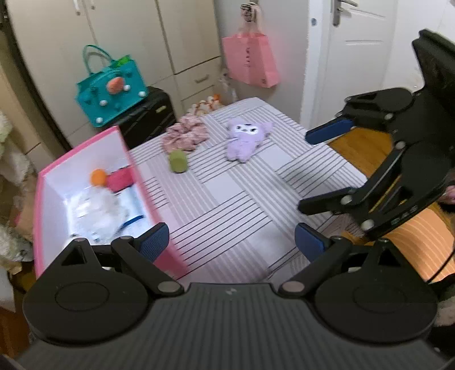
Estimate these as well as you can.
Determine whether the orange ball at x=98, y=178 must move left or right to become horizontally centred in the image. right
Going by the photo, to move the orange ball to where the green sponge is, would you go right or left? right
In terms of width, is the green sponge larger than 2.4 in? Answer yes or no. no
How should the striped table cover at x=231, y=216 be displaced, using the camera's left/right, up/down and forward/back directions, so that it sits where the green sponge at x=177, y=158 is? (in inches) 4 in left, then 4 in up, then 2 in forward
Which side of the image would the striped table cover at x=231, y=216 move toward on its way to the pink box at x=67, y=176, the left or the right? left
